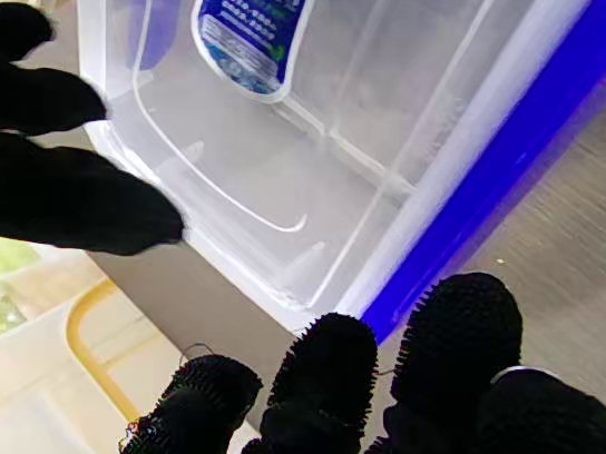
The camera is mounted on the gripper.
what is distance between the surface at x=126, y=421 and the surface at x=401, y=269
Answer:
about 11.8 inches
Of the surface at x=401, y=269 and the surface at x=433, y=312, which has the smaller depth?
Answer:
the surface at x=433, y=312
The surface at x=549, y=430 is how far from the camera?
Answer:
about 2.7 inches
